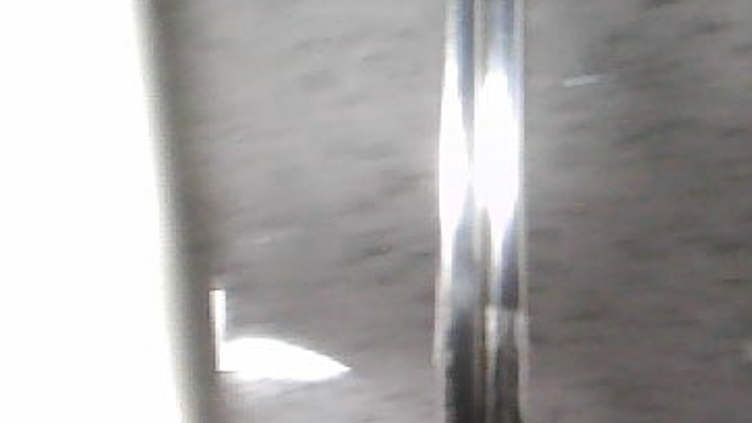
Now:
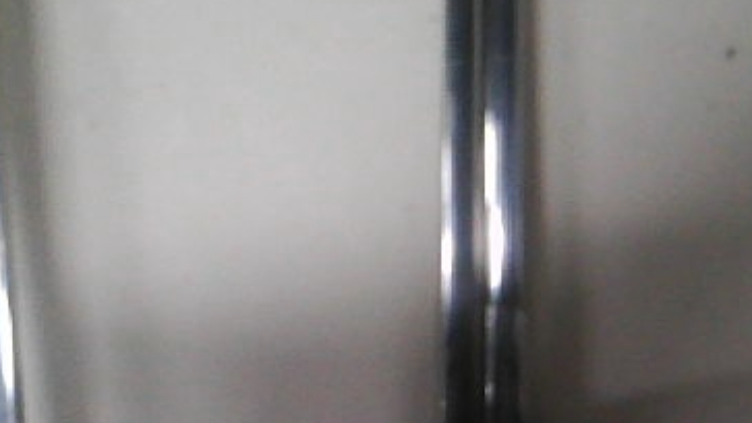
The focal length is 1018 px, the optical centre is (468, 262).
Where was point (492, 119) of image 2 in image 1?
moved
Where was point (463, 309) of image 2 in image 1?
moved
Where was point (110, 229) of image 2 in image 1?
out of view
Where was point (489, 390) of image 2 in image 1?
moved
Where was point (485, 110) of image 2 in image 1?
moved
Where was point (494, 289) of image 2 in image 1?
moved
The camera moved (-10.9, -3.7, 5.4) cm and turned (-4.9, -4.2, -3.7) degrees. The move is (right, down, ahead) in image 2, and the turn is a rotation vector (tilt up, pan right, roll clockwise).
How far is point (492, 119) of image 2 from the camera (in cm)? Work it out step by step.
In image 1: it moved, so can't triangulate
Estimated depth ~ 11.2 cm
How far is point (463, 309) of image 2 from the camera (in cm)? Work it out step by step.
In image 1: it moved, so can't triangulate
Estimated depth ~ 11.8 cm
